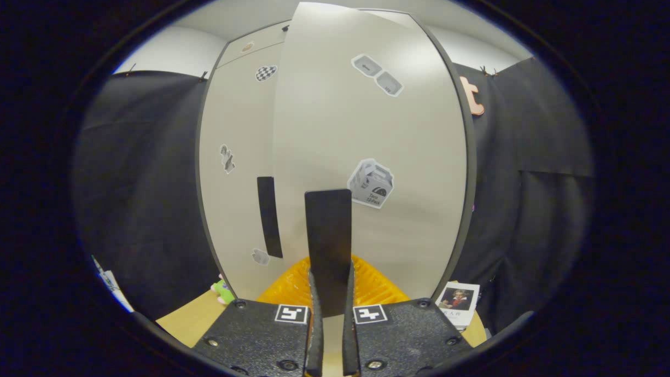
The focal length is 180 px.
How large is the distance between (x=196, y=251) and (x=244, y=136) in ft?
3.17

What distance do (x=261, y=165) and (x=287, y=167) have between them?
0.13 meters

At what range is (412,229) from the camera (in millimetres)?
189

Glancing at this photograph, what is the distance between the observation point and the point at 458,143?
178 mm

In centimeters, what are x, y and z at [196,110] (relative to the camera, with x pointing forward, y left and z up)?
(67.5, 79.4, 51.4)

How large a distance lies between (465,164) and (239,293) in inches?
23.43

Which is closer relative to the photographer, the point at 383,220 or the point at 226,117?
the point at 383,220

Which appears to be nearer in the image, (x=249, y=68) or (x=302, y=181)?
(x=302, y=181)

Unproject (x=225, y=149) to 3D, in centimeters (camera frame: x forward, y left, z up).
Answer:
(27.8, 20.6, 8.5)

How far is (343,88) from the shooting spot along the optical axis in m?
0.16

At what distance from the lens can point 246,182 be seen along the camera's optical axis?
10.88 inches

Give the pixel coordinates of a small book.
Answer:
[458,302]

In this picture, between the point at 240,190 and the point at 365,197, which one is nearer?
the point at 365,197

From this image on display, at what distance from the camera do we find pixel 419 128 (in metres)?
0.17

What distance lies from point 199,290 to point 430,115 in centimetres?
144.9

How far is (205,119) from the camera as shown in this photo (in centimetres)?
27.9

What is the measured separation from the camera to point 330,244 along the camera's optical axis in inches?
4.90

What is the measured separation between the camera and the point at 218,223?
0.31m
